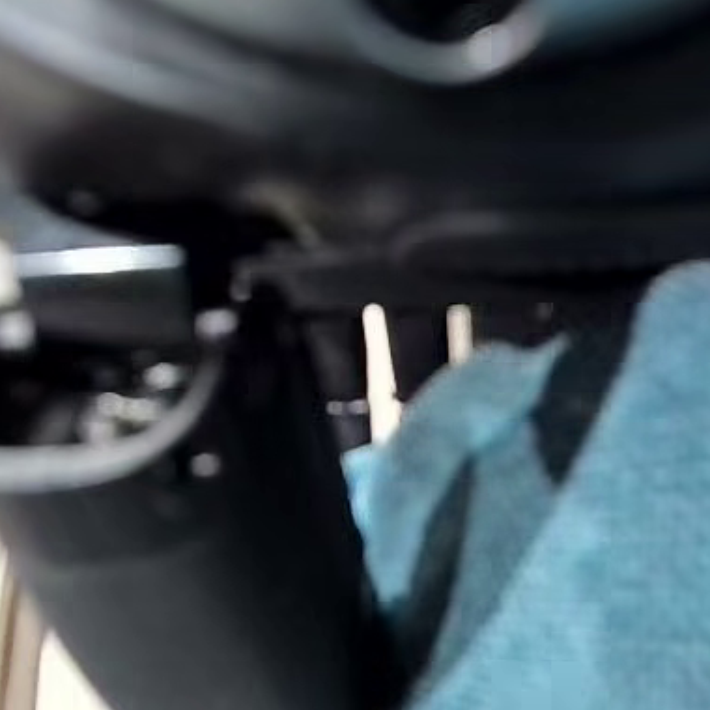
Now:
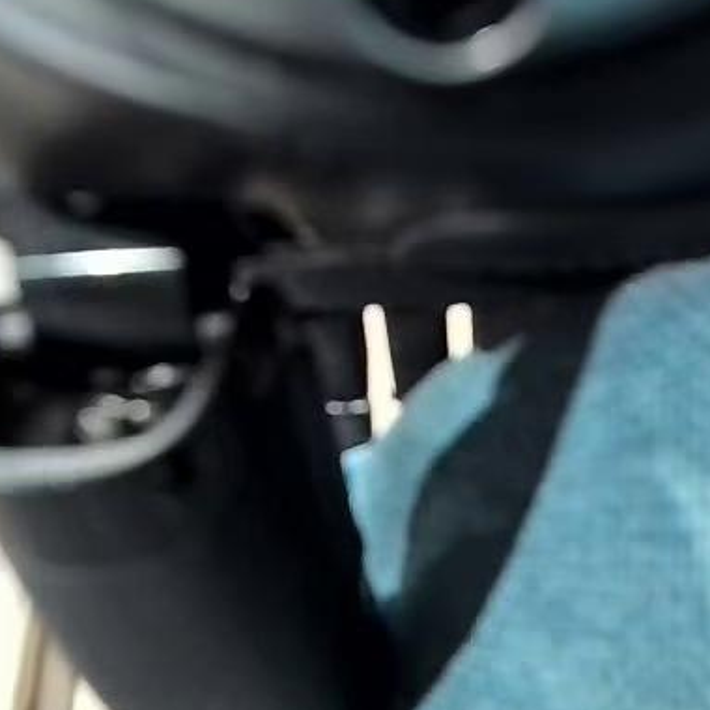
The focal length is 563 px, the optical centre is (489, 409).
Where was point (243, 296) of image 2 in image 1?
on the gripper
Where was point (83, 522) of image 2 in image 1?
on the gripper
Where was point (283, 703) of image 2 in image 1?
on the gripper
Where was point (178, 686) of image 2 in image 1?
on the gripper
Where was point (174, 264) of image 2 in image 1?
on the gripper
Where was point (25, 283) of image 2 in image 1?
on the gripper
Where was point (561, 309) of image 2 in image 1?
on the gripper
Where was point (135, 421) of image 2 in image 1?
on the gripper
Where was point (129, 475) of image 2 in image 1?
on the gripper
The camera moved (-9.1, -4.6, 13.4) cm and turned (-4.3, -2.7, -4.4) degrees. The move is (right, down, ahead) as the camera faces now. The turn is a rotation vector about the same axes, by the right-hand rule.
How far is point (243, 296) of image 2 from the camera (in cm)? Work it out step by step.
In image 1: it moves with the camera, so can't triangulate
Depth by eye ~ 7.1 cm
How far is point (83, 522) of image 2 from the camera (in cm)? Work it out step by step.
In image 1: it moves with the camera, so can't triangulate
Depth by eye ~ 6.2 cm
